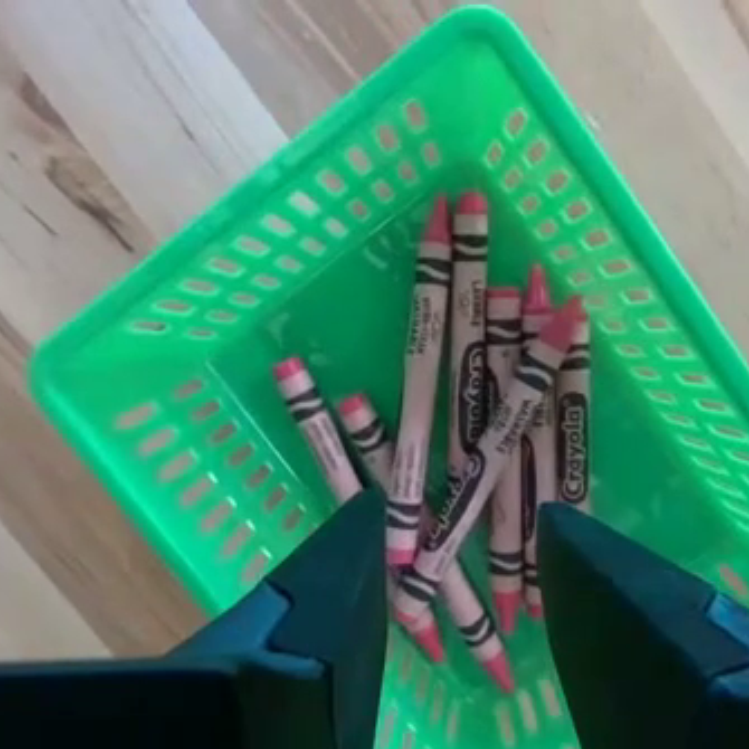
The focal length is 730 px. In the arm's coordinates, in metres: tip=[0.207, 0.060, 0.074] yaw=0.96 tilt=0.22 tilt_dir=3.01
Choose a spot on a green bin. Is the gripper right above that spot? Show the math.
Green bin: pixel (242, 336)
Where the gripper would land: (486, 431)
Gap right in the image: about -0.064 m
Gap up in the image: about 0.022 m
Image right, in the arm's axes = (cos(yaw), sin(yaw)) = (cos(0.96), sin(0.96)) = (0.574, 0.819)
Image up, in the arm's axes = (-sin(yaw), cos(yaw)) = (-0.819, 0.574)
Move = gap right * image right + gap up * image up = -0.064 * (0.574, 0.819) + 0.022 * (-0.819, 0.574) = (-0.055, -0.040) m
Goal = tip + move = (0.207, 0.060) + (-0.055, -0.040) = (0.152, 0.020) m
Distance to move = sqrt((-0.055)^2 + (-0.040)^2) = 0.068 m
Lined up (within 0.02 m)? 0.068 >= 0.02, so no
